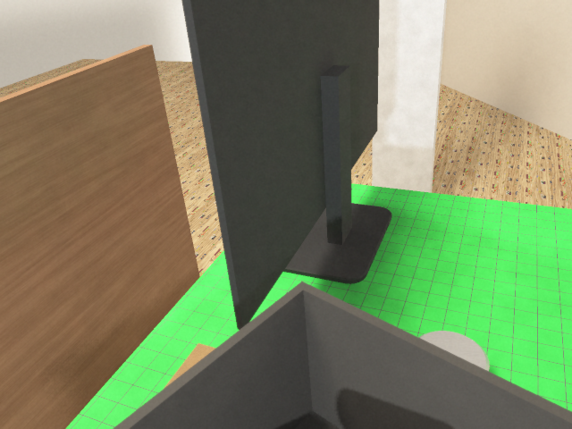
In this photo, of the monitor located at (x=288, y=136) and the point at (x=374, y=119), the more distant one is the point at (x=374, y=119).
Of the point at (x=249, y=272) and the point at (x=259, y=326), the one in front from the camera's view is the point at (x=259, y=326).
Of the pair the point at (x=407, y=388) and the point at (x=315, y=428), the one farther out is the point at (x=315, y=428).
